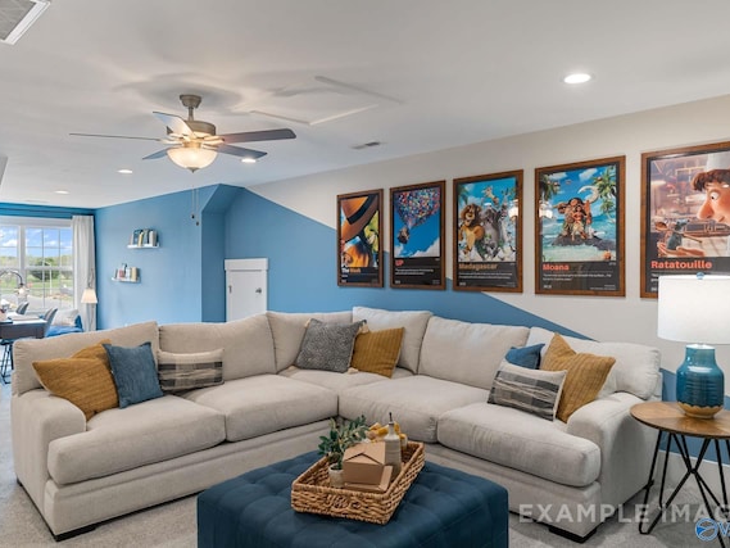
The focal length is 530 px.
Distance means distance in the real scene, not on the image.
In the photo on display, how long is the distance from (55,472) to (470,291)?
3084 mm

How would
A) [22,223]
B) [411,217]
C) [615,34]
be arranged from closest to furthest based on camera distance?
[615,34] → [411,217] → [22,223]

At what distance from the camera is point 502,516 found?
7.20 feet

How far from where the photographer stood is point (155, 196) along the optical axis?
24.5ft

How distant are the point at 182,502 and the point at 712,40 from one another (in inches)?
139

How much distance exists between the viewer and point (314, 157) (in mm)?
4815

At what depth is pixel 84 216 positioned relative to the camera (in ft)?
29.9

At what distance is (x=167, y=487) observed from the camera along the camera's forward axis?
2.94m

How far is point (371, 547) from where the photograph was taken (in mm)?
1760

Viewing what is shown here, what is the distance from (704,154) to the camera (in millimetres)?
3134

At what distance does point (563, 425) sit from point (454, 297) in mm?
1741

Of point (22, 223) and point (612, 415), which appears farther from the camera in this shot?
point (22, 223)

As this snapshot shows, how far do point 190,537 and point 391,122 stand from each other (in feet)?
9.15

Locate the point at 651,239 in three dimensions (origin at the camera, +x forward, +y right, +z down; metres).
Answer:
(3.35, 1.82, -0.22)

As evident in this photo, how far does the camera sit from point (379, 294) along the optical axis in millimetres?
5077

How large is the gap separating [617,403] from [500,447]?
0.71m

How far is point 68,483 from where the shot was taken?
2607 millimetres

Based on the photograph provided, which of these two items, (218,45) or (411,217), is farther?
(411,217)

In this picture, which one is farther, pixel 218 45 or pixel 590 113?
pixel 590 113

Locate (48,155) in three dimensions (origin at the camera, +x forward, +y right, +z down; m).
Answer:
(4.72, -2.83, -1.05)

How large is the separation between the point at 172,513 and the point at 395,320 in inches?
86.7

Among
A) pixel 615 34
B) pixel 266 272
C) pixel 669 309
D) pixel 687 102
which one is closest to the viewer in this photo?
pixel 615 34

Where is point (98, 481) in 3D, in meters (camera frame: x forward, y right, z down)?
(2.71, -1.36, 1.06)
